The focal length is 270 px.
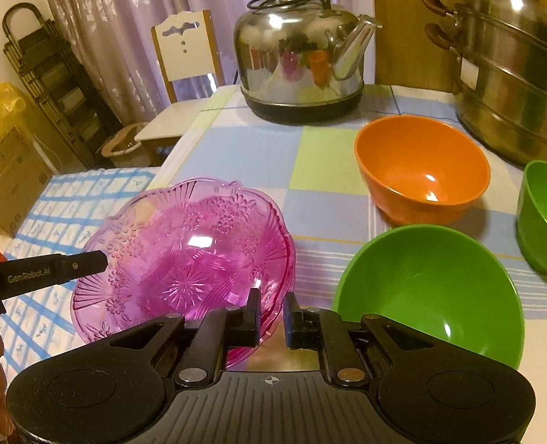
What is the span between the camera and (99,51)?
1275 millimetres

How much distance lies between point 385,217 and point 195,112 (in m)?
1.29

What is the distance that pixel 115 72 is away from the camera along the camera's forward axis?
1.42m

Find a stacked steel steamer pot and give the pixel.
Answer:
[506,77]

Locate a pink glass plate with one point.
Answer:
(186, 250)

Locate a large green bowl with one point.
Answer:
(431,290)

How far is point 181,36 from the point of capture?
1.12m

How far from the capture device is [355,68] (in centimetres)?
33.7

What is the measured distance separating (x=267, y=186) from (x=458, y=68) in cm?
38.5

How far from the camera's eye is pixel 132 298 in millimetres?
193

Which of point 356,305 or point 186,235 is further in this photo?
point 186,235

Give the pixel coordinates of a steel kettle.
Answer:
[301,52]

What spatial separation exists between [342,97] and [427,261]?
0.30m

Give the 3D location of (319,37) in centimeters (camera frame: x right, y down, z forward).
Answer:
(6.6, -26.2, 31.2)

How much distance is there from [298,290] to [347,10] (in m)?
0.42

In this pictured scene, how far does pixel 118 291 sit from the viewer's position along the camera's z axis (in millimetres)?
188

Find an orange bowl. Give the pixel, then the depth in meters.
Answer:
(422, 171), 0.290 meters

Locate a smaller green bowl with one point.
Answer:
[541,211]

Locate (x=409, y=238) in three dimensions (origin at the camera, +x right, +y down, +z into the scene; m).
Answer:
(0.103, 0.012, 0.186)

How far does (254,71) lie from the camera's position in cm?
38.0

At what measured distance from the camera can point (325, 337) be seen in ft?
0.24

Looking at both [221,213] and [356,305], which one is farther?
[221,213]

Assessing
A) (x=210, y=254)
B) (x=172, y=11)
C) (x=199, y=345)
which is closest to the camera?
(x=199, y=345)
